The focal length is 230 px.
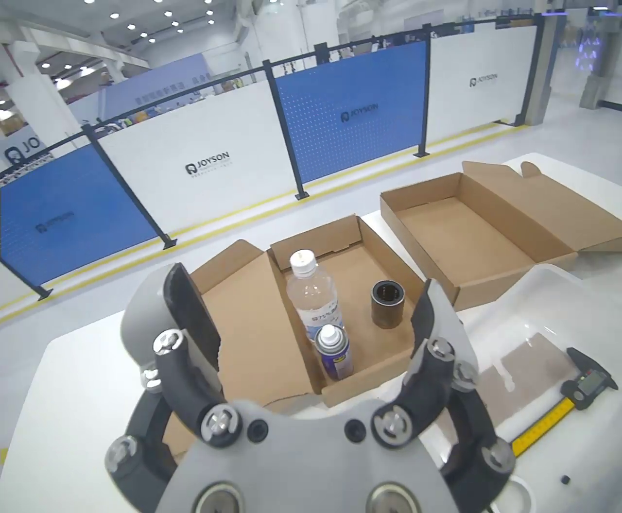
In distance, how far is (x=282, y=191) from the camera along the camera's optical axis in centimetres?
245.4

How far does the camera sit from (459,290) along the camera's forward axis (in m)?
0.345

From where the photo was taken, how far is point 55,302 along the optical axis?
2047 millimetres

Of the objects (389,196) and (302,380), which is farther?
(389,196)

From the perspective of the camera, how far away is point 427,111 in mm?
2324

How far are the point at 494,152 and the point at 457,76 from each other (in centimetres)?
84.3

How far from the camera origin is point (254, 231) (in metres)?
2.137

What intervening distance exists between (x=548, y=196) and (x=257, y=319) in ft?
2.307

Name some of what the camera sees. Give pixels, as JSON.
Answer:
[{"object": "water bottle", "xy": [312, 299]}]

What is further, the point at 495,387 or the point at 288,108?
the point at 288,108

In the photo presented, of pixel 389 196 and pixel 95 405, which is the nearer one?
pixel 95 405

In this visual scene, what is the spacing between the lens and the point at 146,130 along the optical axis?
1780 millimetres

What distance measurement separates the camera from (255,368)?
1.109 feet

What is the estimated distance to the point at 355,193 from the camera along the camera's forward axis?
224.8 centimetres

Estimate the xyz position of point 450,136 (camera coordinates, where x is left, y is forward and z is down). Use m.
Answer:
(-1.649, 2.577, -1.493)

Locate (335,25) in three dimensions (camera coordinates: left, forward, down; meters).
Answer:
(-0.316, 2.375, -2.628)

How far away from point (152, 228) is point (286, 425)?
2686mm

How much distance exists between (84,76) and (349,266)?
3007 millimetres
